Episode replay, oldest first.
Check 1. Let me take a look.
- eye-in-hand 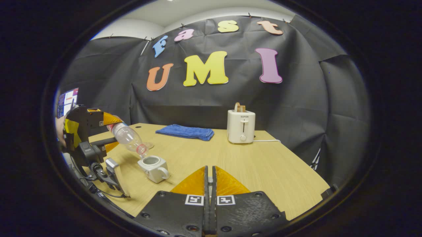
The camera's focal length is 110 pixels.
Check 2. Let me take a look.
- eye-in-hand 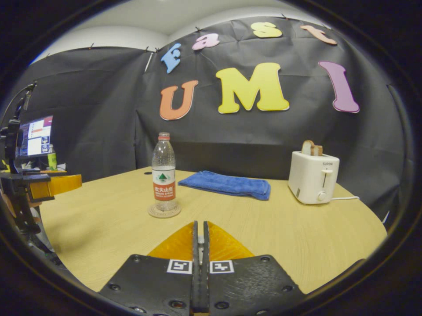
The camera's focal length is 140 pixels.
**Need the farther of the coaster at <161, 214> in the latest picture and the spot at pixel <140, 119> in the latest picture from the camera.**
the spot at pixel <140, 119> in the latest picture

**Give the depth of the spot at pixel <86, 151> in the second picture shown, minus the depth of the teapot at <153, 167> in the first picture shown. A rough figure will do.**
50 cm

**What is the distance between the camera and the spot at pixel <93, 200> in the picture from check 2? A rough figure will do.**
33 cm

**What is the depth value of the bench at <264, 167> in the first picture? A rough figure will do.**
26 cm

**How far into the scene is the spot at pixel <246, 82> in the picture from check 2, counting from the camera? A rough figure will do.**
58 cm

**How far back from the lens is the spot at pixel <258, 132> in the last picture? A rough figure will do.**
59 cm

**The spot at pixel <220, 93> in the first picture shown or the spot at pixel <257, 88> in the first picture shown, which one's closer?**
the spot at pixel <257, 88> in the first picture shown

